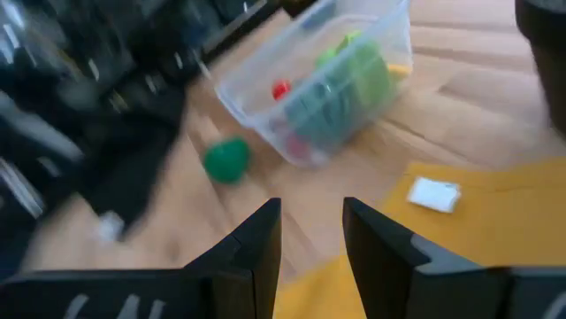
In image coordinates, the gripper lies on the following side of the small white tag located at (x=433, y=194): left.
The yellow cloth located at (x=504, y=227) reaches the small white tag located at (x=433, y=194) after moving, by the camera's directions, 30 millimeters to the left, 16 millimeters up and 19 millimeters forward.
